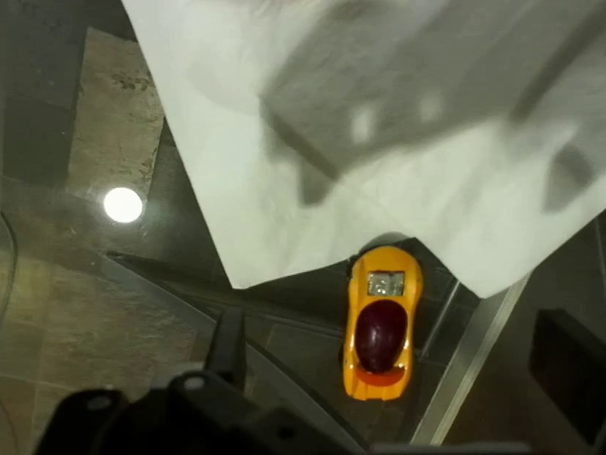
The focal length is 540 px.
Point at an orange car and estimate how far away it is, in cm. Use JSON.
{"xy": [382, 322], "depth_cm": 22.3}
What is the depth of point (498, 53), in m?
0.18
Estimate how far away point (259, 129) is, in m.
0.19
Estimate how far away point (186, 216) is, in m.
0.23
